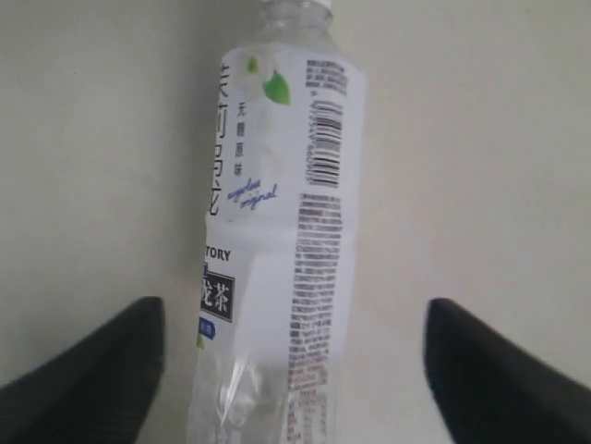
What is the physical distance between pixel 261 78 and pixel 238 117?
0.02 meters

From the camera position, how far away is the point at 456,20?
243 millimetres

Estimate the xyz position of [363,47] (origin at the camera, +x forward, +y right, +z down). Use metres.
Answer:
(0.237, 0.036, -0.081)

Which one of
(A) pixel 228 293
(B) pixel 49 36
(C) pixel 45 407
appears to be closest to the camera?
(C) pixel 45 407

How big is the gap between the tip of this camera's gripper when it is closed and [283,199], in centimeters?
5.4

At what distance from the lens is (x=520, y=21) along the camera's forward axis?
247mm

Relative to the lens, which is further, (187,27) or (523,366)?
(187,27)

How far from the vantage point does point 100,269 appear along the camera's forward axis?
0.735 ft

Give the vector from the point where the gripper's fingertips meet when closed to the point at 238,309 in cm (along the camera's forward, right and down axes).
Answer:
(4.2, -1.9, 0.6)

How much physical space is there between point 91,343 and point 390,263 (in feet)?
0.58

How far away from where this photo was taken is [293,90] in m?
0.17

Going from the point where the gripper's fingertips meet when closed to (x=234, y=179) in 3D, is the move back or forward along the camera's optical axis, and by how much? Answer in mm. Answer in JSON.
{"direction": "forward", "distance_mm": 46}

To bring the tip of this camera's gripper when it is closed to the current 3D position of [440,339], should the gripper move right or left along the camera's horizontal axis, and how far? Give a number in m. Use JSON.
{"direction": "right", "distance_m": 0.035}

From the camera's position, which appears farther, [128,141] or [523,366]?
[128,141]

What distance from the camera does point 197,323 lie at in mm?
230

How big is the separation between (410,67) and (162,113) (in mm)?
129

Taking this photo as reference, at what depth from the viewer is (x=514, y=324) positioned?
0.821 feet

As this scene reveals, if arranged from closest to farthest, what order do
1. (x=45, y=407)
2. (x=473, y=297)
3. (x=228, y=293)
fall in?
(x=45, y=407) < (x=228, y=293) < (x=473, y=297)

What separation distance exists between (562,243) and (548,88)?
85mm

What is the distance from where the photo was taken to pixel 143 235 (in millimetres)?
226

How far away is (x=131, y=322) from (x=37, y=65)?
0.571ft

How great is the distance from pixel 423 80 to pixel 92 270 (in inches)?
7.61

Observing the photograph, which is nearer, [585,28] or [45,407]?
[45,407]

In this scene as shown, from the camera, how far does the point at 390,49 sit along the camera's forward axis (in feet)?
0.78

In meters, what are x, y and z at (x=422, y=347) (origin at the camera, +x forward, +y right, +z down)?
(0.244, 0.068, 0.076)

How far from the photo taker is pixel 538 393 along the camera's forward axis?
75 mm

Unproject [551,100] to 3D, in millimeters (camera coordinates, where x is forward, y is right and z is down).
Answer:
(250, 140, -56)
